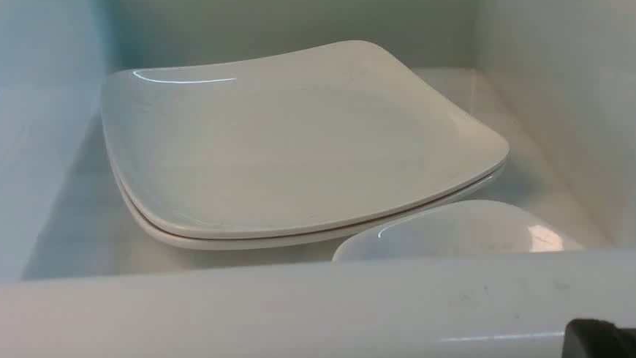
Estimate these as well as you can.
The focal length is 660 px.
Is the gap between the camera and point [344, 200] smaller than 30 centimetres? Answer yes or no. No.
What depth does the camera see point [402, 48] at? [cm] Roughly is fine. 61 centimetres.
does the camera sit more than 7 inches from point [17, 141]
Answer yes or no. Yes.
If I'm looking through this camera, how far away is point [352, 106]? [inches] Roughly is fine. 20 inches.
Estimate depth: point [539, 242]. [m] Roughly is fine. 0.32 metres.
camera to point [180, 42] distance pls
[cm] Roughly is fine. 61 centimetres.
